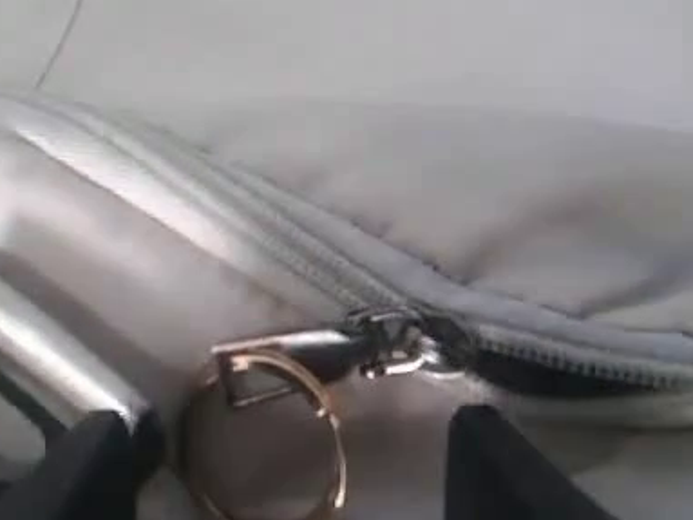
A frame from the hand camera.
Please estimate how far the spot at pixel (230, 475) lies from the spot at pixel (436, 500). In centimeters, please. Digits only.
3.4
how far away is the spot at pixel (221, 482) from the spot at pixel (80, 270)
In centimeters, please. Digits only.
4.4
Find the distance between the spot at pixel (230, 475) and the camera. In centimeters, please. Digits only.
15.0
How far back from the lens is the spot at pixel (221, 482) in centimeters? Digits only.
15.0
